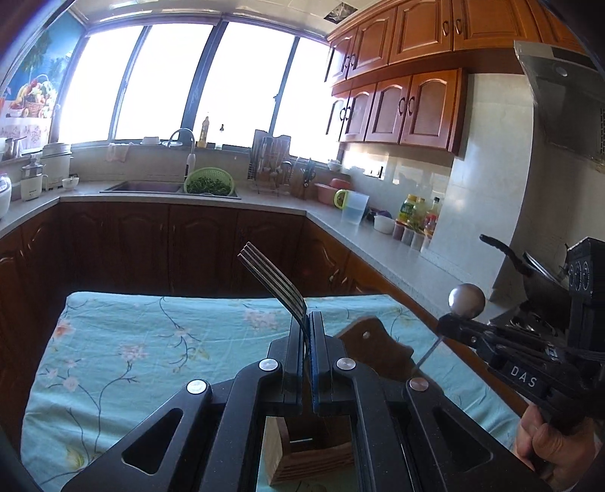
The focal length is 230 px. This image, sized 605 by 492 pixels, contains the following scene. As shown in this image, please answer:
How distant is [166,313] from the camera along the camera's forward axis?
0.321m

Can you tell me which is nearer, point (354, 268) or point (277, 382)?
point (277, 382)

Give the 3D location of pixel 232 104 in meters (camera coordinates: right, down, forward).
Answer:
(-0.531, -1.151, 1.394)

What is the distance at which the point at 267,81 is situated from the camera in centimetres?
140.4

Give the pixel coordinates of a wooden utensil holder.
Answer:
(314,454)

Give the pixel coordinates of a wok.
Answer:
(537,280)

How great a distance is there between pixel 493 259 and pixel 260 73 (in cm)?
189.3

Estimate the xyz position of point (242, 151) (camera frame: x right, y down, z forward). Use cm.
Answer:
(-43.8, -76.9, 150.2)

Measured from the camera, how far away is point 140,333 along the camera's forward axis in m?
0.265

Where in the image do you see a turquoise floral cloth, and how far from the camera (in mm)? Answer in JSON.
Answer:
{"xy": [151, 341], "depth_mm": 262}

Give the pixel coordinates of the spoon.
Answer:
(466, 302)

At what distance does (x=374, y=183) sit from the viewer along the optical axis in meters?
1.566

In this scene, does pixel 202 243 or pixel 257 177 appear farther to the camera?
pixel 257 177

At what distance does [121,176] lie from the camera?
121.3 cm

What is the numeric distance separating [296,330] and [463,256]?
0.890m

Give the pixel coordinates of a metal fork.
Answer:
(274,282)

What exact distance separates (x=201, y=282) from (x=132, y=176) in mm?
990

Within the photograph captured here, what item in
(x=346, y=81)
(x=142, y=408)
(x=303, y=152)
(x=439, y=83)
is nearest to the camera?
(x=142, y=408)

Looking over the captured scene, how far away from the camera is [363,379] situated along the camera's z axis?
0.069 metres

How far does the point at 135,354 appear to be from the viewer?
231 mm

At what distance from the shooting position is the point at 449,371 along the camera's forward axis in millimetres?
322

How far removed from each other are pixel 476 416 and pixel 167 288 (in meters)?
1.339
